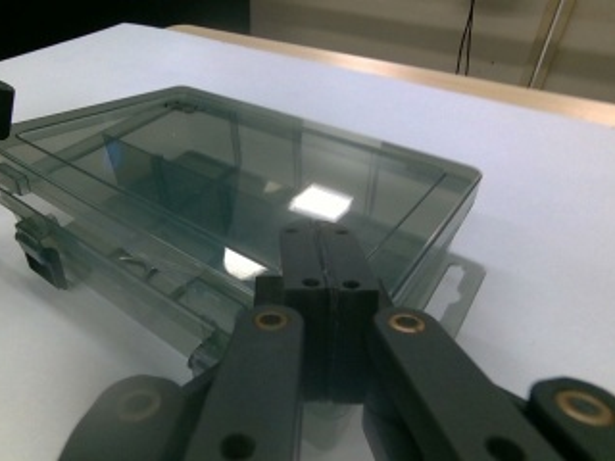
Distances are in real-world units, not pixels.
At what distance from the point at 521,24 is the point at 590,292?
4.483 ft

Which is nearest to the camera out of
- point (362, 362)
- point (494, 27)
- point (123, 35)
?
point (362, 362)

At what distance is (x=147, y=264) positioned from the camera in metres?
0.15

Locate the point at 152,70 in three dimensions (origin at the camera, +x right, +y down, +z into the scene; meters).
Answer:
(-0.162, -0.168, 0.425)

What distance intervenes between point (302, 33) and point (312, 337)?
5.645 ft

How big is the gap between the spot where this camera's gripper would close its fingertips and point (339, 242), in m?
0.02

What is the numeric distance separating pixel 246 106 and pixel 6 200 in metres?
0.14

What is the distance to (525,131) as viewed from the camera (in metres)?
0.32

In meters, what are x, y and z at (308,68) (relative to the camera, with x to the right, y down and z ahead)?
(0.000, -0.165, 0.426)

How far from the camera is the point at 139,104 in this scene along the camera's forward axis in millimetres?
251

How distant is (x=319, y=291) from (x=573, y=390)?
4.1 centimetres

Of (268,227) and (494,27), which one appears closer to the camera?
(268,227)

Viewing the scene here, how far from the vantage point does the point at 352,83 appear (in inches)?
15.57

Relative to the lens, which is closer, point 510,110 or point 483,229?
point 483,229

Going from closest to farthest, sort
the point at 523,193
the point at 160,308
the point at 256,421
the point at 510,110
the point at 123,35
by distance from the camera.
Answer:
the point at 256,421, the point at 160,308, the point at 523,193, the point at 510,110, the point at 123,35

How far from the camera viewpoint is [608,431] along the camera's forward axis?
0.05 metres

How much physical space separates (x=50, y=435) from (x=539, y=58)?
5.074 ft

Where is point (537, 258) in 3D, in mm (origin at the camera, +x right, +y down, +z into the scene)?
(115, 14, 217)

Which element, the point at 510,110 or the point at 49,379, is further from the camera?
the point at 510,110

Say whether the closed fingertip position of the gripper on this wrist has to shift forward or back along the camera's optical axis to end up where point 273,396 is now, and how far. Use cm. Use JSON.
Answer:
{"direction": "back", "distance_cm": 5.9}

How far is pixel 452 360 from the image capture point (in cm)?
6.3

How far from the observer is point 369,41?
1515 mm

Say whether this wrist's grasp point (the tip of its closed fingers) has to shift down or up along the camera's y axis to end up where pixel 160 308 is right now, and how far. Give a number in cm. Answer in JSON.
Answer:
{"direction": "down", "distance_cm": 1.8}

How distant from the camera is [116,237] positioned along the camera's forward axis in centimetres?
16.2

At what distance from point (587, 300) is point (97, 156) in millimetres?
255

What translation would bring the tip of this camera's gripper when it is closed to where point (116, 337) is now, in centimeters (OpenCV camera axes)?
(-8.4, 3.8, 6.2)

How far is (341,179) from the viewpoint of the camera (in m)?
0.23
